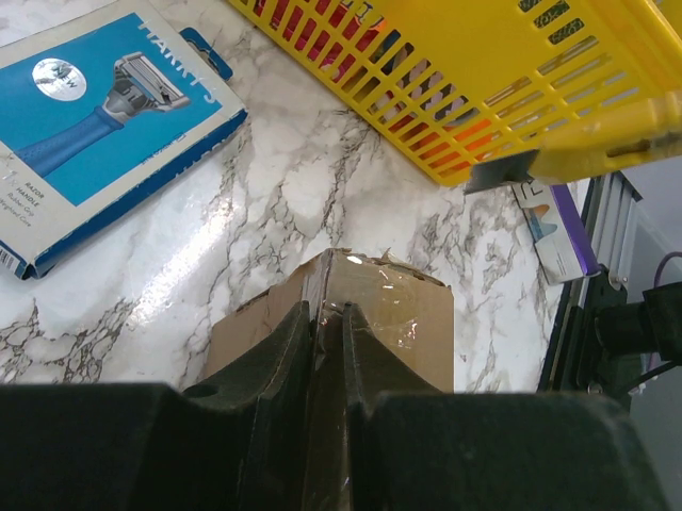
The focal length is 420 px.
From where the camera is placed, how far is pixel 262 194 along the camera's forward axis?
35.3cm

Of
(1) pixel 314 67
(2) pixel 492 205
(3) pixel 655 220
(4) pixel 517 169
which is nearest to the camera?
(4) pixel 517 169

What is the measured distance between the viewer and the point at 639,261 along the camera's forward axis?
0.661 metres

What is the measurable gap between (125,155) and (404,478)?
0.991 feet

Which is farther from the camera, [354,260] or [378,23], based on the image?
[378,23]

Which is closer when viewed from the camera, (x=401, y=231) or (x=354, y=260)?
(x=354, y=260)

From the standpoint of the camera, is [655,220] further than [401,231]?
Yes

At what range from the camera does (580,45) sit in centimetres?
27.9

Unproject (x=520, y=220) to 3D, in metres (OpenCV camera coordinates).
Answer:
(0.225, -0.051, 0.530)

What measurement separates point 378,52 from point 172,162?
0.642 ft

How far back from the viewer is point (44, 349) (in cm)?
24.9

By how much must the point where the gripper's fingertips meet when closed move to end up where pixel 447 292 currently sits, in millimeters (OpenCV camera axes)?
(49, -6, 25)

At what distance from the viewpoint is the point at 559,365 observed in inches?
19.30

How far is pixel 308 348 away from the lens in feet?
0.419

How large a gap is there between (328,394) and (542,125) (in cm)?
30.7

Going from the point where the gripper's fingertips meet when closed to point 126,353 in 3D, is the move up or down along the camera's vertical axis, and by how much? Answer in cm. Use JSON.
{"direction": "down", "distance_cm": 4.2}

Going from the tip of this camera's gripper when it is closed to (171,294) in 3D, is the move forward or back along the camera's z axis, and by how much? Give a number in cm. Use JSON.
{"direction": "forward", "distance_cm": 14.6}

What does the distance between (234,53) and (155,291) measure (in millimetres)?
230

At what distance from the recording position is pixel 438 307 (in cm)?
16.9

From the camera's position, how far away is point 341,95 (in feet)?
1.353

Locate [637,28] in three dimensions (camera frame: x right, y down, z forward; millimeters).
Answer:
(175, -139, 246)

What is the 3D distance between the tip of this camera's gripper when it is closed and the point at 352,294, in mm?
12

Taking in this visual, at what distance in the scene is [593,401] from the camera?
33 millimetres

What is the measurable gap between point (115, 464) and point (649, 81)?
13.72 inches

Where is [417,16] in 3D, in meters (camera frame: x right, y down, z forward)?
(0.055, -0.183, 0.310)

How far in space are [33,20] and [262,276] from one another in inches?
9.71

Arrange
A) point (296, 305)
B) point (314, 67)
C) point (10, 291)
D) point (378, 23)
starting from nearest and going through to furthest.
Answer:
1. point (296, 305)
2. point (10, 291)
3. point (378, 23)
4. point (314, 67)
